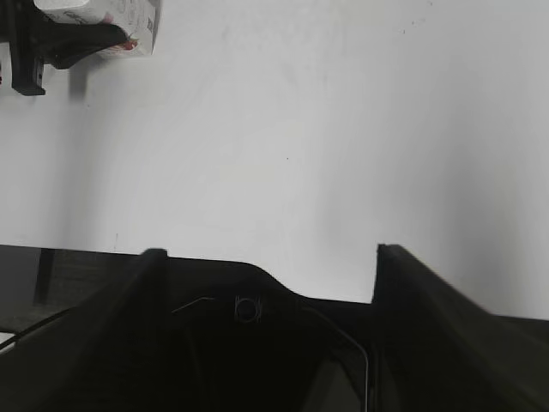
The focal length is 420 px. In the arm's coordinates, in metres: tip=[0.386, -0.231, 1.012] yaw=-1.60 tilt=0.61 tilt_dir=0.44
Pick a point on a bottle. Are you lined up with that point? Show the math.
Bottle: pixel (129, 16)
Going straight down, the gripper lands at: (353, 251)
Offset right in the picture ≈ -0.176 m
Offset up in the picture ≈ 0.198 m
Picture right, in the arm's axes = (cos(yaw), sin(yaw)) = (cos(-1.60), sin(-1.60)) = (-0.029, -1.000)
Picture up, in the arm's axes = (-sin(yaw), cos(yaw)) = (1.000, -0.029)
Move = offset right × picture right + offset up × picture up = -0.176 × (-0.029, -1.000) + 0.198 × (1.000, -0.029) = (0.203, 0.170) m
Goal = tip + move = (0.386, -0.231) + (0.203, 0.170) = (0.589, -0.061) m
Length of the move = √(0.203² + 0.170²) = 0.265 m
Lined up (within 0.02 m)? 0.265 ≥ 0.02, so no
